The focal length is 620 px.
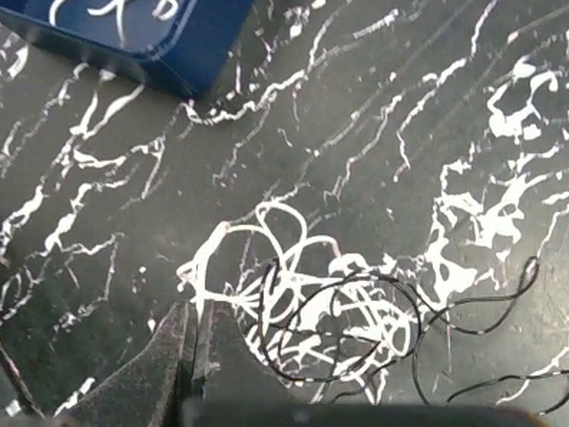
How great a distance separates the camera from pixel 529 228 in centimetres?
31.3

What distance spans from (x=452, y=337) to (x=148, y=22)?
0.278 m

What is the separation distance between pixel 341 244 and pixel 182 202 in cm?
10.4

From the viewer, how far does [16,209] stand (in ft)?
1.393

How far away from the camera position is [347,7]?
37.4cm

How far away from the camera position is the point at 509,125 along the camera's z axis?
1.075 ft

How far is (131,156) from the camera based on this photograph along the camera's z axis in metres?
0.402

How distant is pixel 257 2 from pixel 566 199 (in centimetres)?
21.6

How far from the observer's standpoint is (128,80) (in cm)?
41.6

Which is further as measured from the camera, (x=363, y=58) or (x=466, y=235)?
(x=363, y=58)

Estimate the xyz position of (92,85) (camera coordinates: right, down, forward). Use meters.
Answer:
(-0.134, -0.089, 0.427)

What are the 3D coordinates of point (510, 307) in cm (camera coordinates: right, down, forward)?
(10.8, 4.6, 30.7)

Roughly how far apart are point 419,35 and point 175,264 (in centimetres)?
19.2

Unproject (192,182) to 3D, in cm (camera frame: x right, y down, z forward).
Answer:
(-5.7, -1.9, 38.2)

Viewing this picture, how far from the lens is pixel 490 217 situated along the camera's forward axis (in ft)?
1.050

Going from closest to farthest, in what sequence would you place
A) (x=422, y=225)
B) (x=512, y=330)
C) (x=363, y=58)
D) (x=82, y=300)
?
(x=512, y=330)
(x=422, y=225)
(x=363, y=58)
(x=82, y=300)

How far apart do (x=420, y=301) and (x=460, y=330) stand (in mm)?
24

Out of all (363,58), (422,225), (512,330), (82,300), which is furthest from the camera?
(82,300)

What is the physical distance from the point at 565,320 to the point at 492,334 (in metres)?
0.033

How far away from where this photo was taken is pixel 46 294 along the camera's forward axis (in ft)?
1.313

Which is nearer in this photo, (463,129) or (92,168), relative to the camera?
(463,129)

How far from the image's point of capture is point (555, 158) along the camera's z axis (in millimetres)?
317

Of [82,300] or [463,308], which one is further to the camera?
[82,300]
